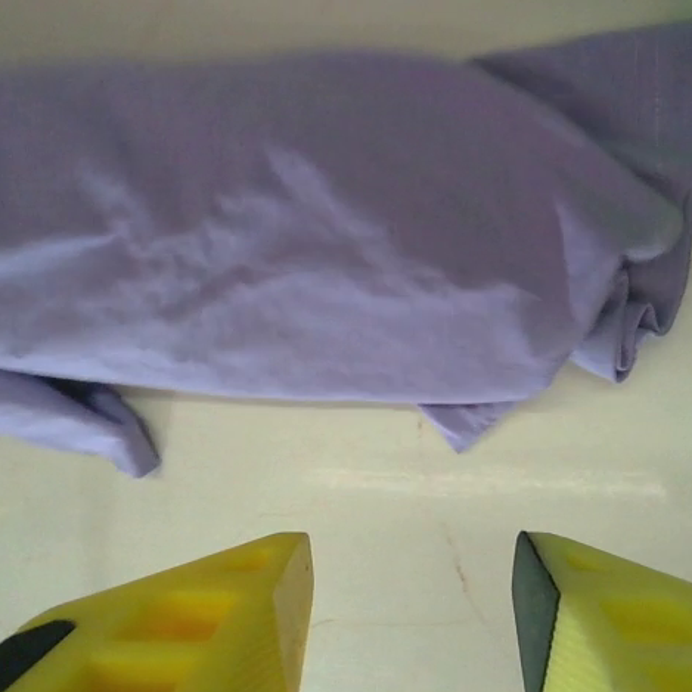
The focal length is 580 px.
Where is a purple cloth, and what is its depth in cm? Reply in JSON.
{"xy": [346, 225], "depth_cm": 19.7}
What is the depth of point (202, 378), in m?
0.23
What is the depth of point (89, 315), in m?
0.21
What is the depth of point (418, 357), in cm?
21.1
